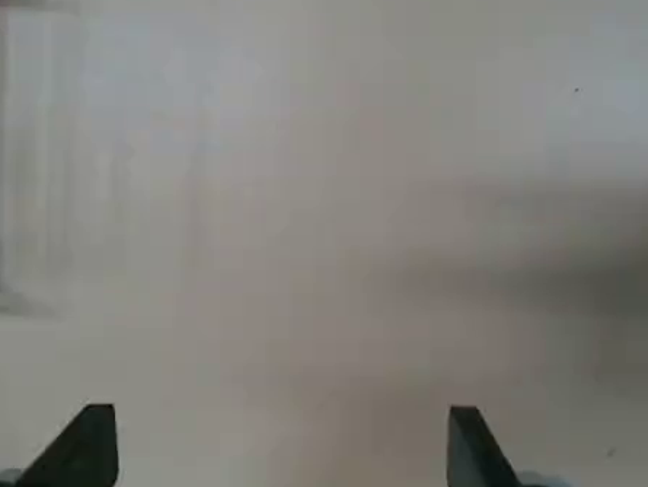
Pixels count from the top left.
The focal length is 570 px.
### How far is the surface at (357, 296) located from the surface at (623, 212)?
11.2 inches

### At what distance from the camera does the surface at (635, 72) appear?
21.5 inches

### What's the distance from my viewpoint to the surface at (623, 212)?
22.6 inches

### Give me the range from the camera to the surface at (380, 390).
24.6 inches

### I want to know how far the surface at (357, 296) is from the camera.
23.8 inches

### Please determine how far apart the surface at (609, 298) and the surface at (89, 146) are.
22.3 inches

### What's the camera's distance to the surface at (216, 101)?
22.4 inches

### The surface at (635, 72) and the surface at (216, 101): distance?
16.3 inches

